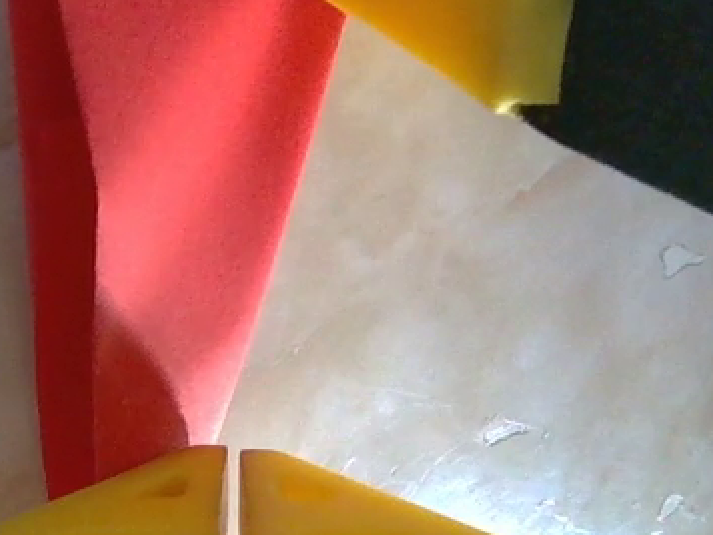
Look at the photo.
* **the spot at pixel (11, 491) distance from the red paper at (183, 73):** 5.3cm
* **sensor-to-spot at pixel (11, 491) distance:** 8.9cm
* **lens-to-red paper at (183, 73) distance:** 8.2cm
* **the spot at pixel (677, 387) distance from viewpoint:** 19.0cm
